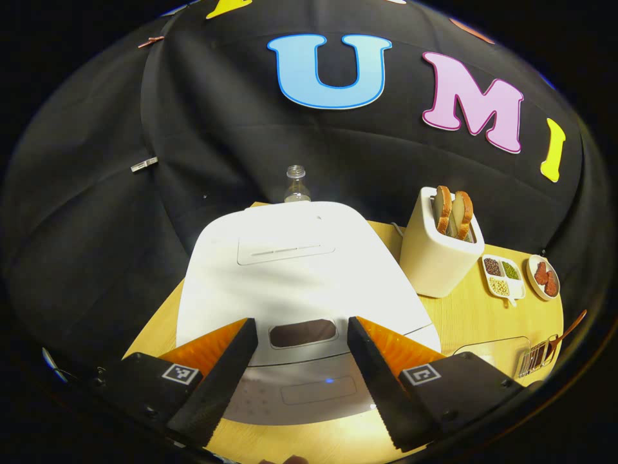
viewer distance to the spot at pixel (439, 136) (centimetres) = 40
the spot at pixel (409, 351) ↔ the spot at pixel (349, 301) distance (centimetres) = 9
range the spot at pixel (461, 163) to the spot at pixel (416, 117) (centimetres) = 18
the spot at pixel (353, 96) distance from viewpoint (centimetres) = 39
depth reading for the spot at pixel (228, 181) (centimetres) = 61
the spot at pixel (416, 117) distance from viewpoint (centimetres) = 39
